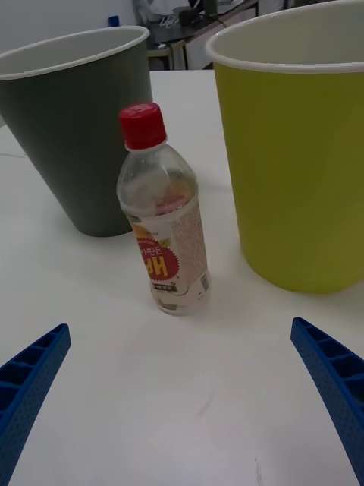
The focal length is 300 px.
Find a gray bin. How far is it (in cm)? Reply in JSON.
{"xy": [80, 128], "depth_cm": 31.3}
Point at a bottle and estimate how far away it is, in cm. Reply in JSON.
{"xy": [162, 217], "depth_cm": 23.2}
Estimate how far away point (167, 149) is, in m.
0.225
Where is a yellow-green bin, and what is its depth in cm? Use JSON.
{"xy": [296, 149], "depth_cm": 19.9}
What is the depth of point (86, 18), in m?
1.628
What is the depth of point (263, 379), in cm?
26.1
